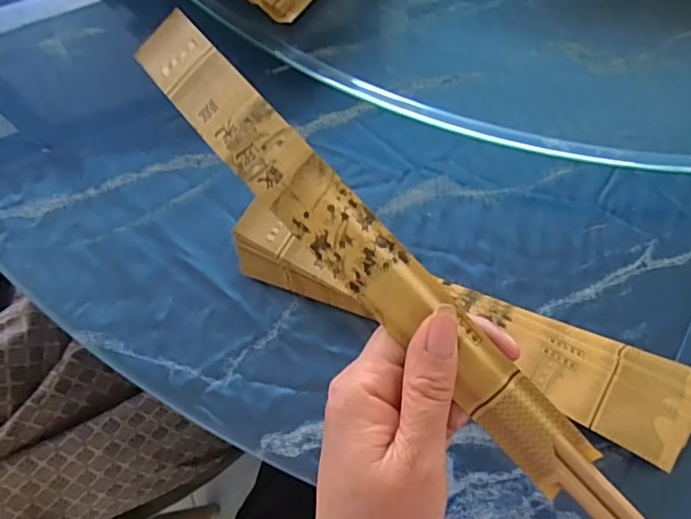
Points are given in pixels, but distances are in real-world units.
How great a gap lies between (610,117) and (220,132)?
25.7cm

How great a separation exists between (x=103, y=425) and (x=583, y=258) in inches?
17.51

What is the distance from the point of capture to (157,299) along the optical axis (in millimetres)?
335

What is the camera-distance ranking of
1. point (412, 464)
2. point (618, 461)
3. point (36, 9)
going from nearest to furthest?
point (412, 464) < point (618, 461) < point (36, 9)

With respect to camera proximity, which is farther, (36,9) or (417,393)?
(36,9)

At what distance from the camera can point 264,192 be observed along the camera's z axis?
0.23 meters

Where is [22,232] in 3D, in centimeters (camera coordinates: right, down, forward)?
(-19.5, -1.6, 35.5)

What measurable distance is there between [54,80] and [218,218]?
15.5 cm

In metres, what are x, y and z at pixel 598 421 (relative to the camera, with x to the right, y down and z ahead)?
(0.130, 0.083, 0.275)

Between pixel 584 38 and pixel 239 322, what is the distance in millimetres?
288

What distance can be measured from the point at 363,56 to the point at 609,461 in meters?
0.28

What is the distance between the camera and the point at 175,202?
1.166 feet

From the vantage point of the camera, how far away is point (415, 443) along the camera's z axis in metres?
0.20

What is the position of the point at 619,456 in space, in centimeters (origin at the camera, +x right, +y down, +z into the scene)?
(14.6, 10.5, 28.4)

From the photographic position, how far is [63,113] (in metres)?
0.38

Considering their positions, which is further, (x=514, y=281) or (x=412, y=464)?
(x=514, y=281)

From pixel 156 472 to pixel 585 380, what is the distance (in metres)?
0.46

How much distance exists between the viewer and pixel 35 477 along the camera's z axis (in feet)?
1.66

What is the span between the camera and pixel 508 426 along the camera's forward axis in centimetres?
21.0

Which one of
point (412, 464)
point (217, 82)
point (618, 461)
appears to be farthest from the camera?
point (618, 461)

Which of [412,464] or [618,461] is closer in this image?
[412,464]

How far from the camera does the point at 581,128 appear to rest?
351 millimetres

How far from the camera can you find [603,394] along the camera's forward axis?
278mm
